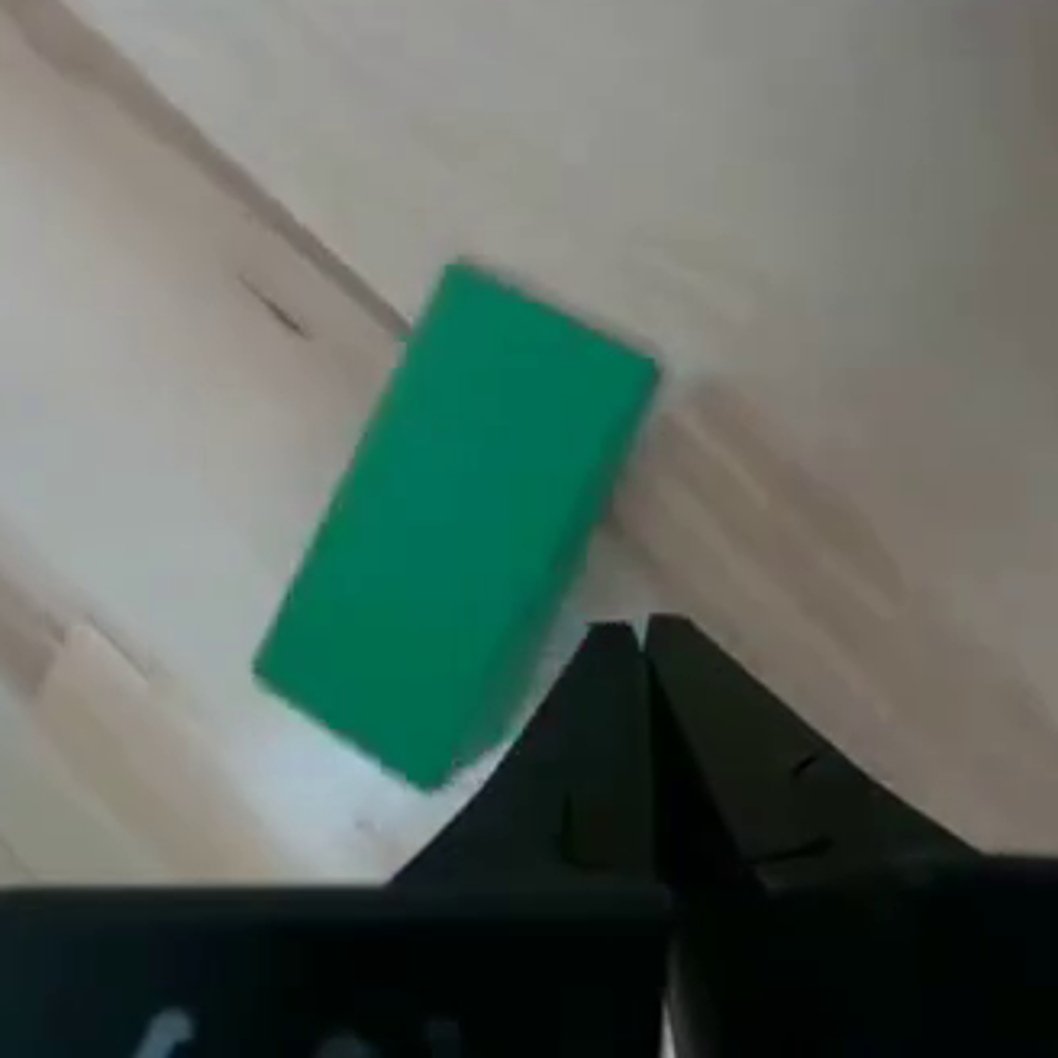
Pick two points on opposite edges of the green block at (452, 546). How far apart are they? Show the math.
True size ≈ 5.6 cm
Edge pixels: (358, 742), (564, 315)
Size in pixels = √((564 − 358)² + (742 − 315)²) = 474 px
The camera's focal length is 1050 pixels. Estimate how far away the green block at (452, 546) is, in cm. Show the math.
Distance from the camera = focal length × true size ÷ size in pixels = 1050 × 5.6 ÷ 474 = 12.4 cm
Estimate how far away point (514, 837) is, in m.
0.062
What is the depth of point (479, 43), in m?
0.109
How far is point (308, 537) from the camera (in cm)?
14.8
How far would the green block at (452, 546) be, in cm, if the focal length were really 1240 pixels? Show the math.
Distance from the camera = focal length × true size ÷ size in pixels = 1240 × 5.6 ÷ 474 = 14.6 cm
